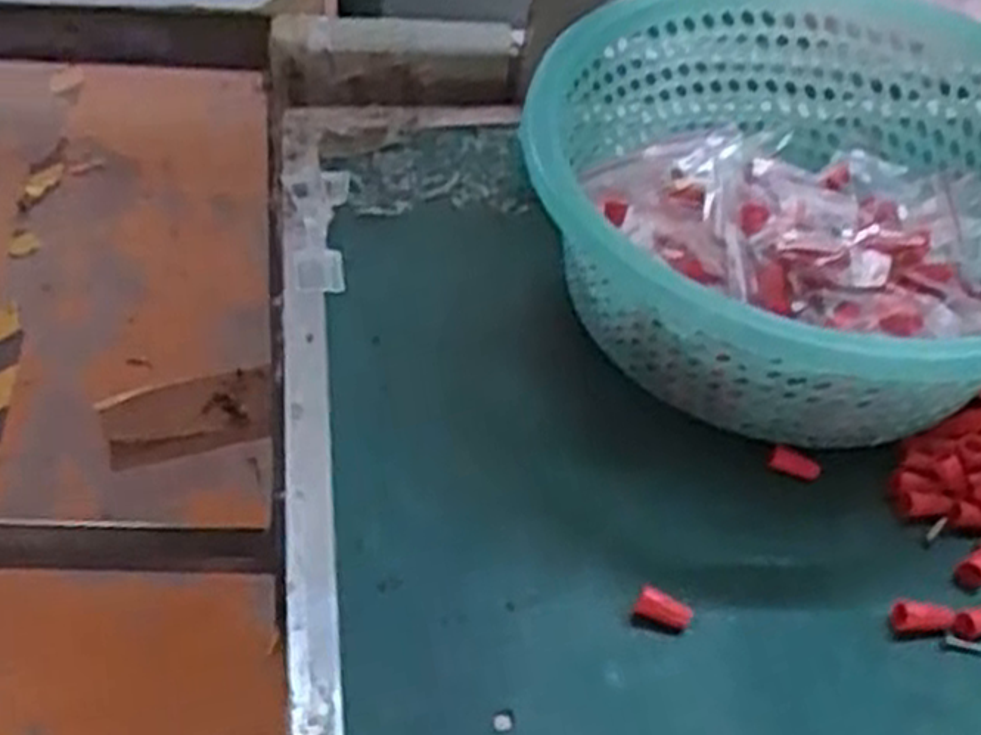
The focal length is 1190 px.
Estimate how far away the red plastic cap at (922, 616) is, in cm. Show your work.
Edge pixels: (888, 618), (956, 618)
Physical size ≈ 2.8 cm
Size in the image = 956 - 888 = 68 px
Distance = focal length * physical size / size in the image = 1190 * 2.8 / 68 = 49.0 cm
